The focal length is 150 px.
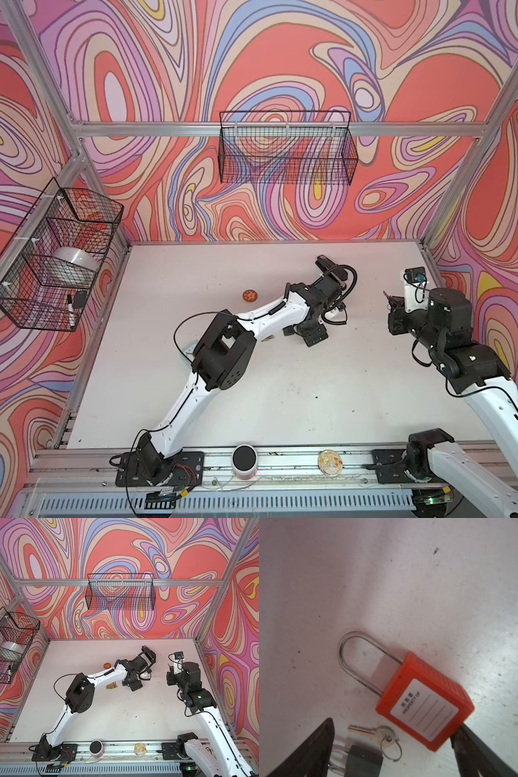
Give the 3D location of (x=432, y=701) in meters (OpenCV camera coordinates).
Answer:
(0.025, 0.029, 0.082)

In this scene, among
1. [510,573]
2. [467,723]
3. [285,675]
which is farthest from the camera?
[285,675]

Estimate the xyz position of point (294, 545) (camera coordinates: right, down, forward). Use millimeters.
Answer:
(-63, -64, 98)

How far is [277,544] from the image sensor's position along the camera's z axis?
3.94 inches

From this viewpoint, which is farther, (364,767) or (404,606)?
(364,767)

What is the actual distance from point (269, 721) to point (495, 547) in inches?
8.56

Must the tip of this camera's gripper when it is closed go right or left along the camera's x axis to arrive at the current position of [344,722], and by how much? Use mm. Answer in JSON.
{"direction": "left", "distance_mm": 38}

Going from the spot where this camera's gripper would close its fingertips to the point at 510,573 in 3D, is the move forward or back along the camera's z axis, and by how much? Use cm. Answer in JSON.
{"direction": "back", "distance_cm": 1.8}

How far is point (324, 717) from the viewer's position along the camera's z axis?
0.13 metres

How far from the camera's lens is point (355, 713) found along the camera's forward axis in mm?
120

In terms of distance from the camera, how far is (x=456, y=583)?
0.272 ft

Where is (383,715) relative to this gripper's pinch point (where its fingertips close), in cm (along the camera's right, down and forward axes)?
(-0.5, -1.0, -0.3)

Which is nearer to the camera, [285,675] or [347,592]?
[347,592]

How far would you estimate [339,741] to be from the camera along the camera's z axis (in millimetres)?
130

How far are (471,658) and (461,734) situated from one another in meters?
0.04

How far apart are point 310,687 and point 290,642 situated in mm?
37

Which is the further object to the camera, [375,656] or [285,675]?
[285,675]

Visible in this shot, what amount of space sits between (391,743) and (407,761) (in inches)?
0.81

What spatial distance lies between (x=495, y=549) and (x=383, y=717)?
0.12 m

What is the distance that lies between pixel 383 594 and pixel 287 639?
0.08 metres

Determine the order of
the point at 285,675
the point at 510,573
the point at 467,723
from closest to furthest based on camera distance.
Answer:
the point at 510,573 < the point at 467,723 < the point at 285,675

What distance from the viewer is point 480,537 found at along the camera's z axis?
7.5 centimetres

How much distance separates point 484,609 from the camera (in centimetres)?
8.3

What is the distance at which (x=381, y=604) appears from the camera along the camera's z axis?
0.10 m

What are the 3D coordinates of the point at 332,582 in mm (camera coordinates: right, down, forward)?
(-38, -41, 98)

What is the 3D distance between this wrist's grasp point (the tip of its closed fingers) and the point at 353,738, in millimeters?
49

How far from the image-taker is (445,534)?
79 mm
